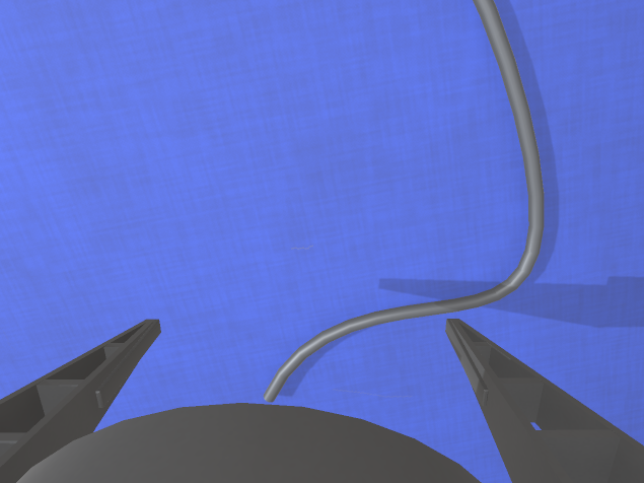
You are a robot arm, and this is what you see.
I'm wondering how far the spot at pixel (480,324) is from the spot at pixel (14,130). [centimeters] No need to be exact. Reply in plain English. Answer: The spot at pixel (14,130) and the spot at pixel (480,324) are 22 centimeters apart.
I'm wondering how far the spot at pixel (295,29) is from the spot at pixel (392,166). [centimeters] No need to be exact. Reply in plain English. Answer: The spot at pixel (392,166) and the spot at pixel (295,29) are 6 centimeters apart.
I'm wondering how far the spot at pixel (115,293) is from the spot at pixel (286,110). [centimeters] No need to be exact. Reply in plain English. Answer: The spot at pixel (286,110) and the spot at pixel (115,293) are 11 centimeters apart.
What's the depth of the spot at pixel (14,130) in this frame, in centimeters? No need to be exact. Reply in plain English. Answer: The scene depth at the spot at pixel (14,130) is 15 centimeters.
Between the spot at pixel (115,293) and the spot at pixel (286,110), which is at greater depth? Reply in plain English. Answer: Of the spot at pixel (115,293) and the spot at pixel (286,110), the camera is farther from the spot at pixel (115,293).
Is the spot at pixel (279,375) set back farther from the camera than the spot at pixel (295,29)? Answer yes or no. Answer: Yes
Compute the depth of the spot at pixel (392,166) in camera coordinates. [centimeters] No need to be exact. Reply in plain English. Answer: In camera coordinates, the spot at pixel (392,166) has a depth of 16 centimeters.
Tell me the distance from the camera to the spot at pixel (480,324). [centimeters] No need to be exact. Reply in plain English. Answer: The camera sees the spot at pixel (480,324) at a depth of 18 centimeters.
